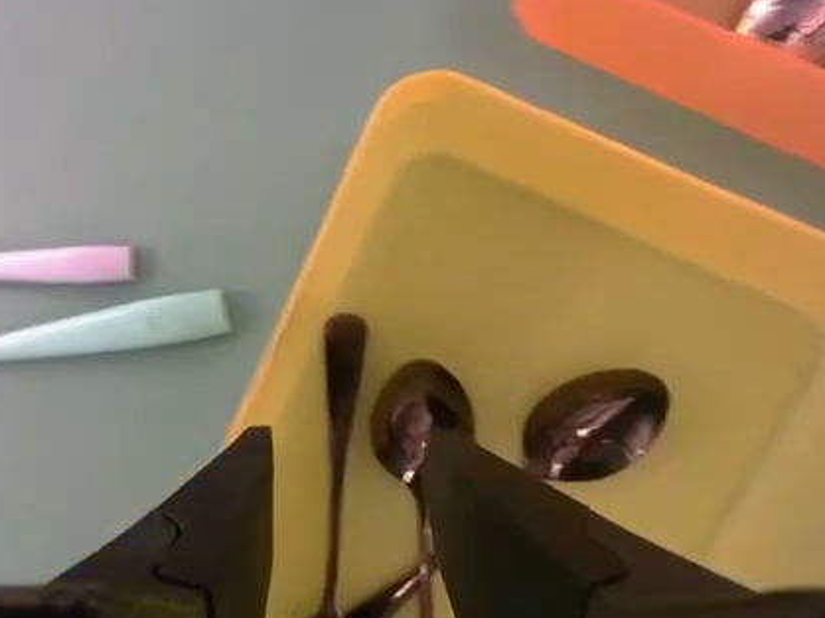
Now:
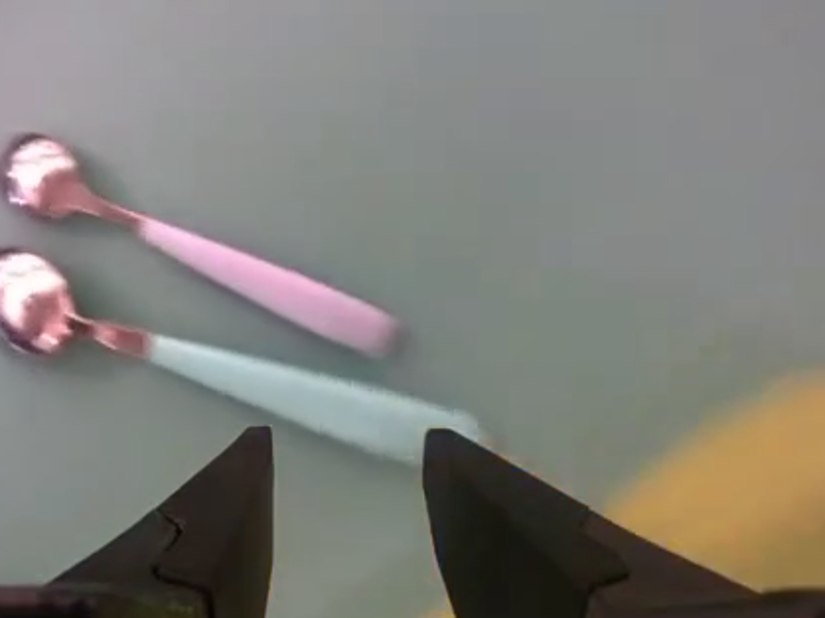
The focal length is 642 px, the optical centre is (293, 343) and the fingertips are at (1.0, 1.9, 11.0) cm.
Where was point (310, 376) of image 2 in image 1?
[94, 312]
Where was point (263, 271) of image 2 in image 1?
[27, 258]
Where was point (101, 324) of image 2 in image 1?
out of view
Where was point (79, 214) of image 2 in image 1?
out of view
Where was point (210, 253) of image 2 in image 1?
out of view
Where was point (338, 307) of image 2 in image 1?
[92, 256]
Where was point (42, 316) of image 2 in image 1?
out of view
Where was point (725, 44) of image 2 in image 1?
out of view
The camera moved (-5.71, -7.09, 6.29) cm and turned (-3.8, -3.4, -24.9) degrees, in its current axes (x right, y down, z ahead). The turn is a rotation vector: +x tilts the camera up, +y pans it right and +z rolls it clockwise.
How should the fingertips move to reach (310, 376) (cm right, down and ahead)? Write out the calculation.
In image 1: (94, 312)
Lens distortion: small
Without the rotation = (94, 312) rotated by (3.8, 3.4, 24.9) degrees = (172, 199)
Shift in y = 199 - 376 = -177 px
Pixels from centre = 199 - 343 = -144 px
Depth = (focal length · move down - pixels from centre · move ahead) / shift = (642 · (-7.09) - (-144) · 6.29) / (-177) = (-4551.78 - (-905.76)) / (-177) = -3646.02 / (-177) = 20.6 cm
Right of the camera = (x - centre x) · depth / focal length = (310 - 293) · 20.6 / 642 = 0.5 cm
Down from the camera = (y - centre y) · depth / focal length = (376 - 343) · 20.6 / 642 = 1.1 cm
Offset = (right, down, depth) - fingertips = (0.5, 1.1, 20.6) - (1.0, 1.9, 11.0) = (-0.5, -0.8, 9.6) cm
If I closed now, would that point be between the fingertips? no
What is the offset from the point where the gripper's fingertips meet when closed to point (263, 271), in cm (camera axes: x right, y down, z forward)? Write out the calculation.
In image 1: (27, 258)
Lens distortion: small
Without the rotation = (27, 258) rotated by (3.8, 3.4, 24.9) degrees = (134, 122)
Shift in y = 122 - 271 = -149 px
Pixels from centre = 122 - 343 = -221 px
Depth = (focal length · move down - pixels from centre · move ahead) / shift = (642 · (-7.09) - (-221) · 6.29) / (-149) = (-4551.78 - (-1390.09)) / (-149) = -3161.69 / (-149) = 21.2 cm
Right of the camera = (x - centre x) · depth / focal length = (263 - 293) · 21.2 / 642 = -1.0 cm
Down from the camera = (y - centre y) · depth / focal length = (271 - 343) · 21.2 / 642 = -2.4 cm
Offset = (right, down, depth) - fingertips = (-1.0, -2.4, 21.2) - (1.0, 1.9, 11.0) = (-2.0, -4.3, 10.2) cm
If I closed now, would that point be between the fingertips? no
